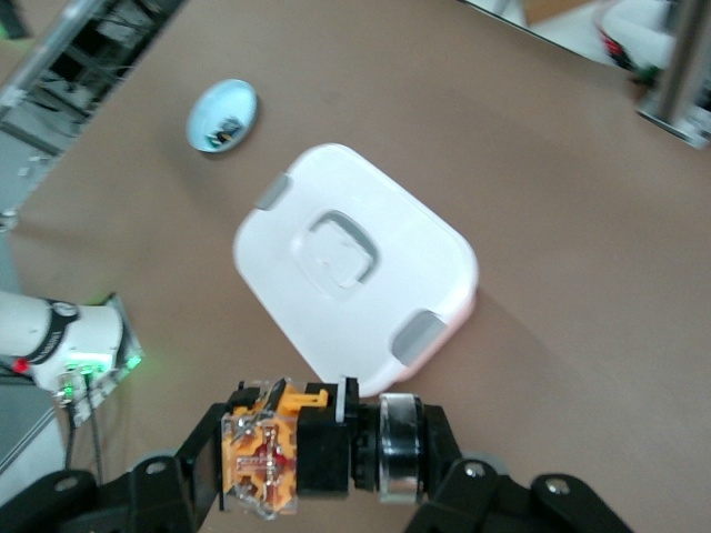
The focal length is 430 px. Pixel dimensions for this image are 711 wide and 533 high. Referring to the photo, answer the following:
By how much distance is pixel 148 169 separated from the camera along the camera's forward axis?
41.70 inches

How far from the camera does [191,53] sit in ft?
3.717

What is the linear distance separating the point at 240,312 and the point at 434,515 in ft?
2.451

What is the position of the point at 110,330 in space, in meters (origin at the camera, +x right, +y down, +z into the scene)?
(-0.530, 0.133, 0.914)

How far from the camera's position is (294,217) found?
24.23 inches

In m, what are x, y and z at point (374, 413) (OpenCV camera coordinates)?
(0.006, 0.048, 0.142)

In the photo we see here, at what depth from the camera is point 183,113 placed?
3.491 feet

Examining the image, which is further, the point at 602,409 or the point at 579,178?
the point at 579,178

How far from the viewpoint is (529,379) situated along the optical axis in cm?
55.8

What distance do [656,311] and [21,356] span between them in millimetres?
1060

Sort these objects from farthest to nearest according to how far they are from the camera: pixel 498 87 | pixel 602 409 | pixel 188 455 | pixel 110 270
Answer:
pixel 110 270, pixel 498 87, pixel 602 409, pixel 188 455

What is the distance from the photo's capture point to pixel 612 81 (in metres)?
0.630

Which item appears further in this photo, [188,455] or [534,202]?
[534,202]

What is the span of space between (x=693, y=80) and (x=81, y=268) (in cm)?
123.6

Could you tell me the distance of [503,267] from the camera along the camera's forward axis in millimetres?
618

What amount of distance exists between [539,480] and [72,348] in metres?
0.984

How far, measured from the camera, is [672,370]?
0.496 m
